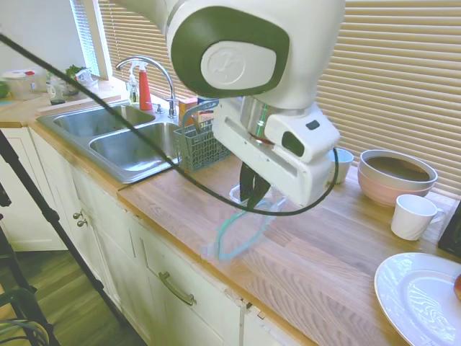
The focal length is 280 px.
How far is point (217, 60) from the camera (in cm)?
24.8
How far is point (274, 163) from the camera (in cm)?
37.8
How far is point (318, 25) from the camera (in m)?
0.26
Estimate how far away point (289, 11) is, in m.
0.25
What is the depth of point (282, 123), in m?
0.32
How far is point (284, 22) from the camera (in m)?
0.25
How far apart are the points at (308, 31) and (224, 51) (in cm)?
8.5
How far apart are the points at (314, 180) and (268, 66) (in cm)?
14.6
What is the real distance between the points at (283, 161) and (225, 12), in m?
0.19
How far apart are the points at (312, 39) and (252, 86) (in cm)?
7.3
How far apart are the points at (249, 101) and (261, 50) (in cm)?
9.0
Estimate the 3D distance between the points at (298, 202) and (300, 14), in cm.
21.7
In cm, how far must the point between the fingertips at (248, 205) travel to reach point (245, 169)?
7.8
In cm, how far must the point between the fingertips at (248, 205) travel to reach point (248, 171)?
7.9
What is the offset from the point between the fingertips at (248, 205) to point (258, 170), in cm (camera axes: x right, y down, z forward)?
0.8, -6.0, -8.2
